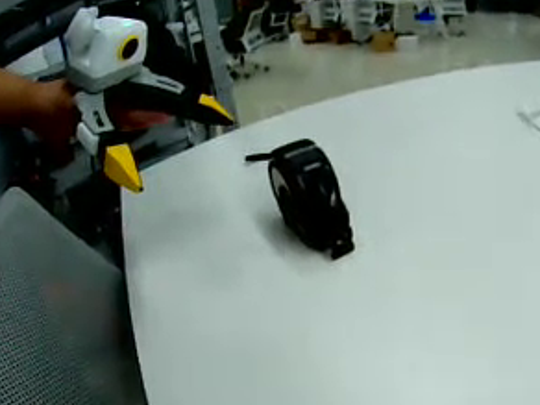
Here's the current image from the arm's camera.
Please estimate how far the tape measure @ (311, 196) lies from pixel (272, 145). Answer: 0.270 meters.
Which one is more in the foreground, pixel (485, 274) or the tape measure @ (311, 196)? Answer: Pixel (485, 274).
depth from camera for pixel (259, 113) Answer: 2.881 meters.
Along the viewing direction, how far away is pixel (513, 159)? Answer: 0.395 meters.
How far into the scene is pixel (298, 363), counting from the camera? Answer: 0.248 meters.
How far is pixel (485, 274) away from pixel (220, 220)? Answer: 0.274 meters.
